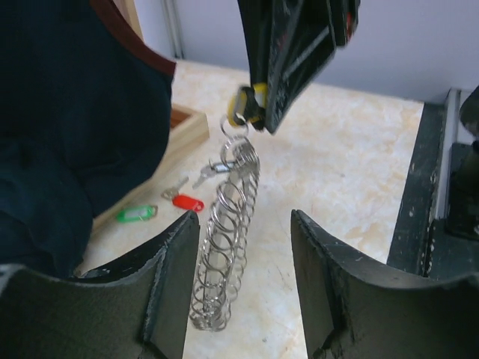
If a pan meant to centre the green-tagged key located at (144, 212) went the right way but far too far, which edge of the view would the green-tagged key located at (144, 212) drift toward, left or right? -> right
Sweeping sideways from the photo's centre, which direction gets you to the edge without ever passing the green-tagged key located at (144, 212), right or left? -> right
